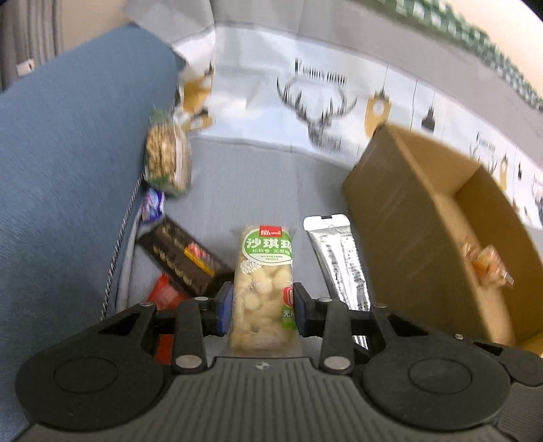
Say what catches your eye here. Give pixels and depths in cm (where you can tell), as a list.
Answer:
- small blue candy (153, 204): 25.9 cm
- silver sachet (339, 258)
- grey sofa seat (258, 184): 33.5 cm
- green label (267, 246): 14.7 cm
- dark brown pack (183, 258): 23.3 cm
- red pack (163, 292): 20.0 cm

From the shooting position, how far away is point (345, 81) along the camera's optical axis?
46.0 cm

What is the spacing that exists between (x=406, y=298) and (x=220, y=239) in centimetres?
20.8

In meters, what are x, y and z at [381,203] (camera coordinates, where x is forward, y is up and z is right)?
(0.277, 0.029, 0.139)

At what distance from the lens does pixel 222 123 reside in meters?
0.390

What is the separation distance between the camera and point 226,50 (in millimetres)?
385

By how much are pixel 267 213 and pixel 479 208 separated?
1.335 feet

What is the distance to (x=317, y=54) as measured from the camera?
1.384 ft

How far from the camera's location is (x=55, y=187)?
0.111m

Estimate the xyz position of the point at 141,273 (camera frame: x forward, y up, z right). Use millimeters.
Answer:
(231, -46, -124)

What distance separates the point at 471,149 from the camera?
0.550m

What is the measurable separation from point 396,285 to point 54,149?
0.320m

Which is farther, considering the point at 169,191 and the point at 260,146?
the point at 260,146

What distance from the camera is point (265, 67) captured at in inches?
16.47

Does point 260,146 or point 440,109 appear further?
point 440,109

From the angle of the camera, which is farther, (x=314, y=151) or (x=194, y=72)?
(x=314, y=151)

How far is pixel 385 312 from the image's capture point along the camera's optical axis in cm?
8.1

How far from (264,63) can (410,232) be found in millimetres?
400
